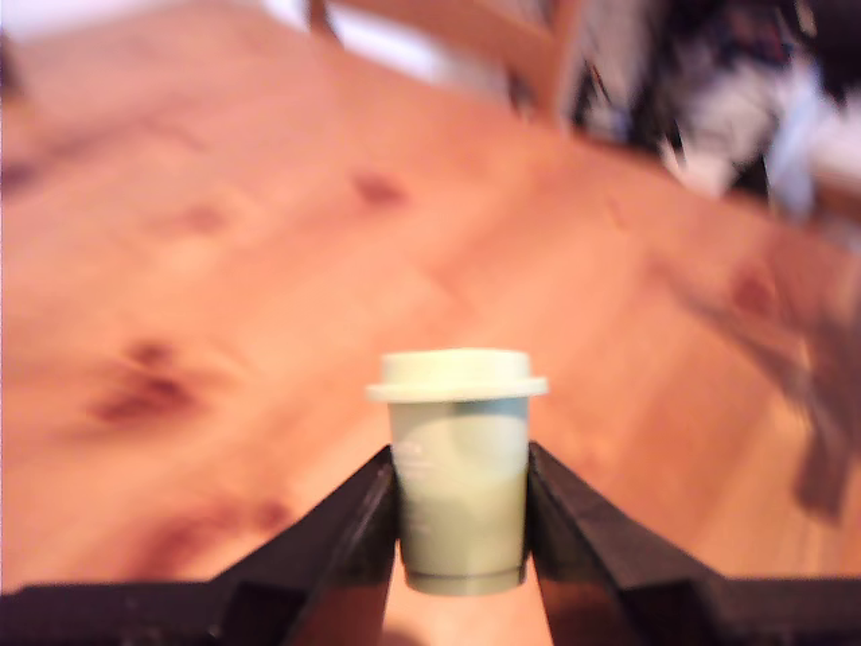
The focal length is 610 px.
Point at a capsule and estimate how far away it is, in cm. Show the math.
Position in the image: (462, 470)
Edges: (457, 349), (457, 595)
Size in pixels = 595 - 349 = 246 px
Real size ≈ 4.3 cm
Distance = focal length * real size / size in pixels = 610 * 4.3 / 246 = 10.7 cm
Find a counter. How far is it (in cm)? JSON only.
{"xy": [202, 268], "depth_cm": 33.5}
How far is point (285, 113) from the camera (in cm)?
46.3
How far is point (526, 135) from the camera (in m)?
0.46
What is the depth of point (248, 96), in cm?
48.0
